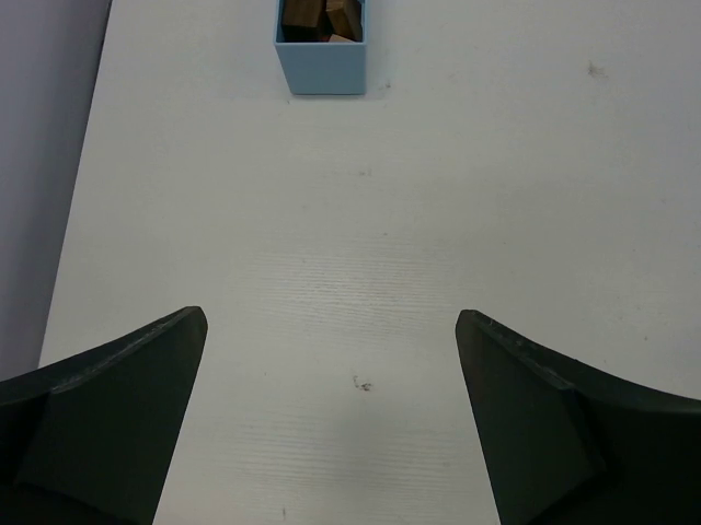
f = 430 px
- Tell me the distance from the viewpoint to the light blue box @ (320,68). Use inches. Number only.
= 14.4
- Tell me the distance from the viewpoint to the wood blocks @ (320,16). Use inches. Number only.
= 13.6
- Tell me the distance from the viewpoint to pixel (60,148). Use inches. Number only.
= 16.3
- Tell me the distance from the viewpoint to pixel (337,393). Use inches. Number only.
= 13.8
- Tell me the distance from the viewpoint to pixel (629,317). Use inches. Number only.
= 13.7
